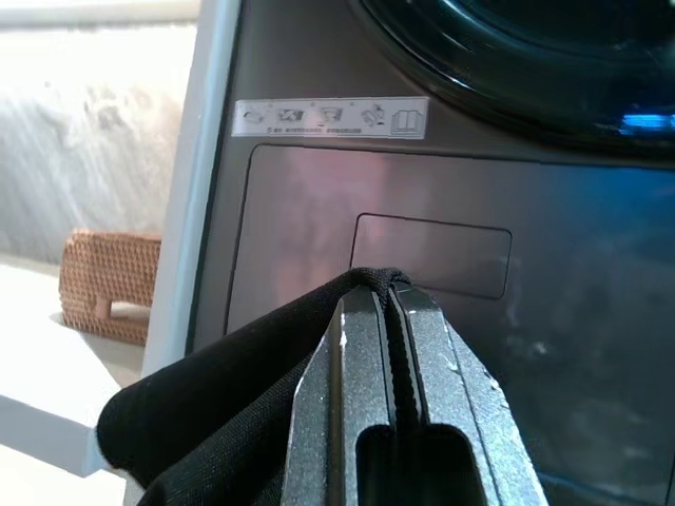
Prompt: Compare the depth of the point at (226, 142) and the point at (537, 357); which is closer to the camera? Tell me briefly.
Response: That's the point at (537, 357).

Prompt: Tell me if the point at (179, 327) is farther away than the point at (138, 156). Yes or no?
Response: No.

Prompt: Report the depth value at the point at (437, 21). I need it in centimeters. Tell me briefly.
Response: Estimated at 25.4 cm.

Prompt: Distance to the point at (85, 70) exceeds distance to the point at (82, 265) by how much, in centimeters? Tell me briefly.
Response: The point at (85, 70) is farther by 58.0 cm.

